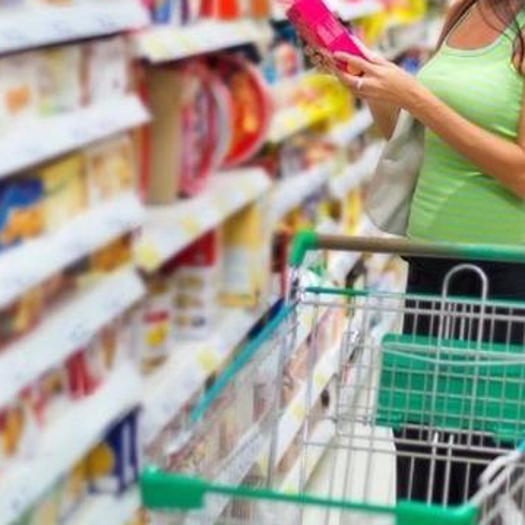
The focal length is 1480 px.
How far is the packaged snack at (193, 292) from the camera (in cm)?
346.3
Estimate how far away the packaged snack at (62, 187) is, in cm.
236.5
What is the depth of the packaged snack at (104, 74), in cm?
255.7
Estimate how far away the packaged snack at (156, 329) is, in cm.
324.0
